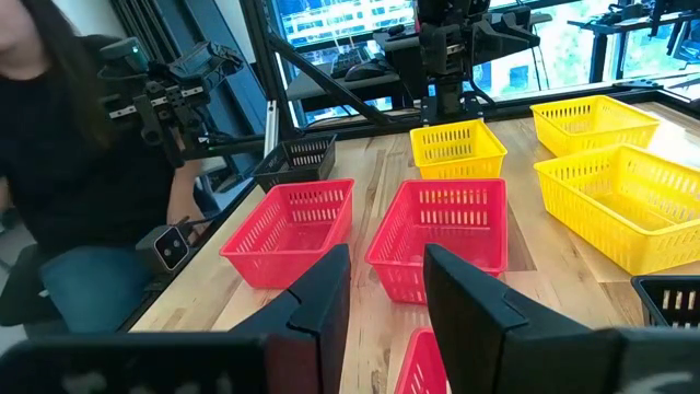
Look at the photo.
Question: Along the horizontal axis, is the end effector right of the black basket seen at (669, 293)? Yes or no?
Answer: No.

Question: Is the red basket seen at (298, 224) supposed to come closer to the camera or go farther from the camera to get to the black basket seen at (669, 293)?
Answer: Closer.

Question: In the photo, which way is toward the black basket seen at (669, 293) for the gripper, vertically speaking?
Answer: Down.

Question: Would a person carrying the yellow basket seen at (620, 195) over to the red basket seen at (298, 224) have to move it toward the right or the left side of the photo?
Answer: Left.

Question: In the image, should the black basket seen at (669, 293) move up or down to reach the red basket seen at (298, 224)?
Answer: Up.

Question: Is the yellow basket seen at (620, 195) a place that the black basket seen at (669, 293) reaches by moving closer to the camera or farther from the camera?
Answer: Farther.

